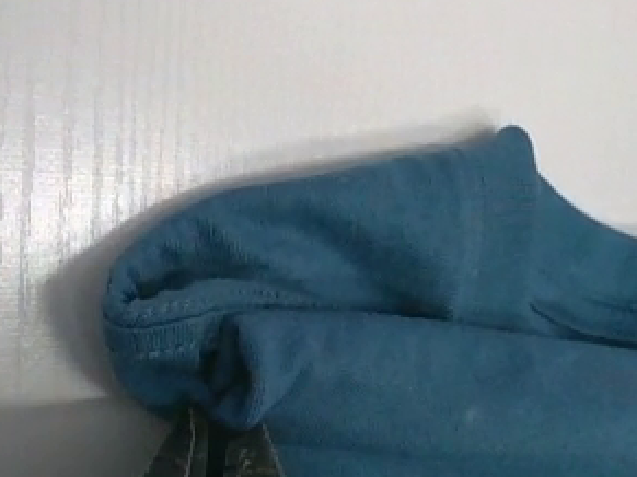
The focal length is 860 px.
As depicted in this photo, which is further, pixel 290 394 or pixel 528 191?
pixel 528 191

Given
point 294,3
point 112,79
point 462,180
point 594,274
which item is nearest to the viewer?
point 112,79

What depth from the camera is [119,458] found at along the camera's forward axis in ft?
0.433

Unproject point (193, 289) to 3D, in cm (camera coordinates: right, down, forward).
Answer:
(-2.0, 0.8, 13.5)

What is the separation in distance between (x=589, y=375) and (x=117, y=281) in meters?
0.109

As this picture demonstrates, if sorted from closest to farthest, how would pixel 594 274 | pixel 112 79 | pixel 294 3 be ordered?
1. pixel 112 79
2. pixel 294 3
3. pixel 594 274

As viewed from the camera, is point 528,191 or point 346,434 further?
point 528,191

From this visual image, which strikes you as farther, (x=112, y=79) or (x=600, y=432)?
(x=600, y=432)

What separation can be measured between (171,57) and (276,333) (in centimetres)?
4.6

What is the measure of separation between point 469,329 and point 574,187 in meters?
0.054

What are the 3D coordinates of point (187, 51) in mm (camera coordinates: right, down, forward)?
(-20, -29, 135)

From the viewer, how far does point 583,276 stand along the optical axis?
0.667ft

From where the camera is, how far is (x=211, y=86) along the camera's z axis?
0.453 ft

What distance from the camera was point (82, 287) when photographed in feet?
0.414

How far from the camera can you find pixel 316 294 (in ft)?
0.500

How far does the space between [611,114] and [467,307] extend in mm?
67

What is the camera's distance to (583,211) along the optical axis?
0.199 metres

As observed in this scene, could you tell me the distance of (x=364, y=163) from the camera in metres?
0.161

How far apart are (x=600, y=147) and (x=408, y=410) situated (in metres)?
0.089

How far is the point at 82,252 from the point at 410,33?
0.249ft

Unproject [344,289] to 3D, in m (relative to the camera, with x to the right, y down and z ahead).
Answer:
(0.005, 0.010, 0.157)

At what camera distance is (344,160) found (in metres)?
0.157

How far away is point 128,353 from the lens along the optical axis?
0.421 ft
